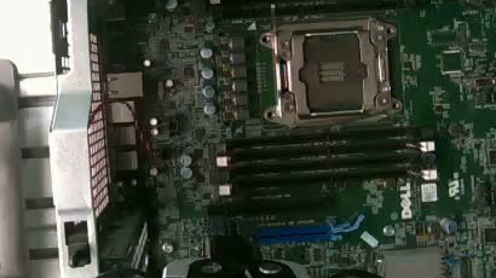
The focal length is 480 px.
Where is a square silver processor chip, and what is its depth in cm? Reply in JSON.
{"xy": [330, 62], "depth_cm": 35.3}
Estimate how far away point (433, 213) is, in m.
0.35
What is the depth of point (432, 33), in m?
0.36
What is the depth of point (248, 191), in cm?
35.3
